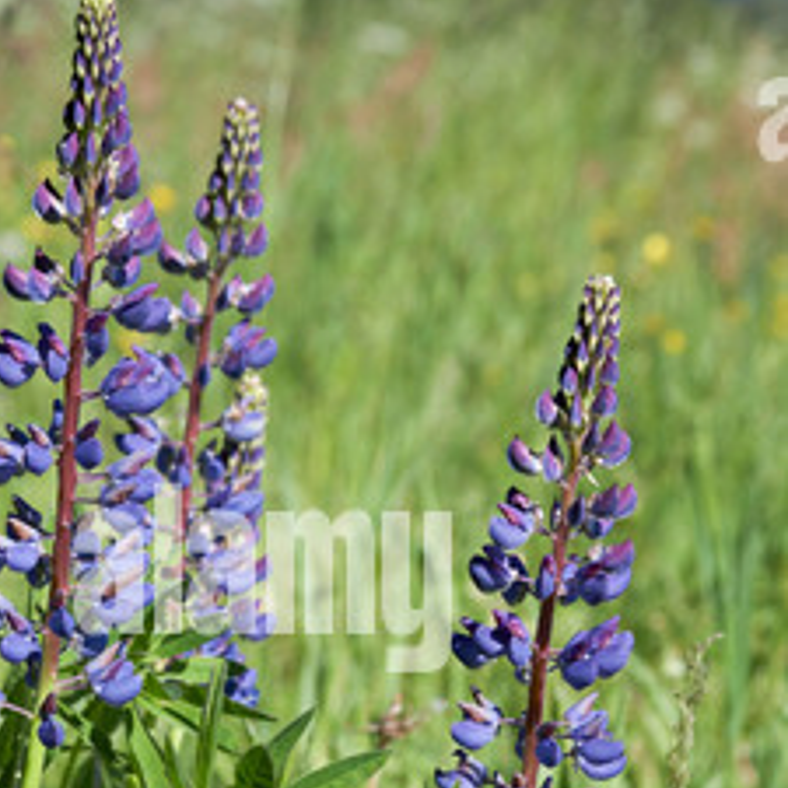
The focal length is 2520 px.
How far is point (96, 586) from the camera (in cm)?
104.6
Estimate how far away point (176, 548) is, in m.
1.16
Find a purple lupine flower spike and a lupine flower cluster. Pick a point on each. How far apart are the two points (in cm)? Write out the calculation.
Purple lupine flower spike: at (64, 365), depth ≈ 103.7 cm
Lupine flower cluster: at (127, 415), depth ≈ 107.7 cm
Offset in the image plane ≈ 2.9 cm
Depth offset = 107.7 - 103.7 = 4.0 cm
Total distance = √(offset in the image plane² + depth offset²) = √(2.9² + 4.0²) = 4.9 cm
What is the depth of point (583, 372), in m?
1.05
